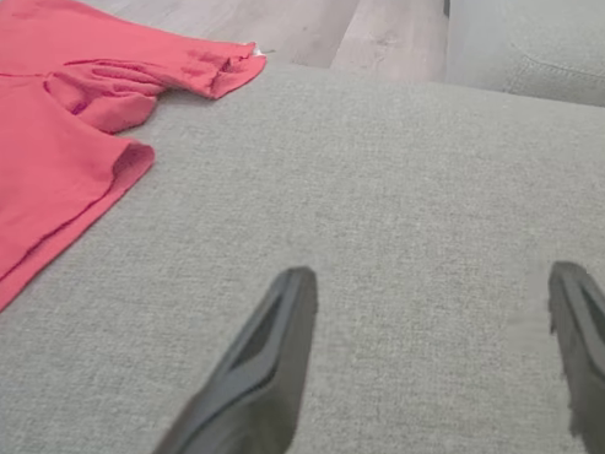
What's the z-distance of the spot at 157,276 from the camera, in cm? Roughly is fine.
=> 26 cm or so.
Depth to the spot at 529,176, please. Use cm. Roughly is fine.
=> That's 32 cm.
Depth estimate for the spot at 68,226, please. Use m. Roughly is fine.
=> It's 0.29 m away.
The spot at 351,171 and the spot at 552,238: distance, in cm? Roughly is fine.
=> It's about 11 cm.
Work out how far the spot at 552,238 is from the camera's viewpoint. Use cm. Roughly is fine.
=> Maybe 28 cm.
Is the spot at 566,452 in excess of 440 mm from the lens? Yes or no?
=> no
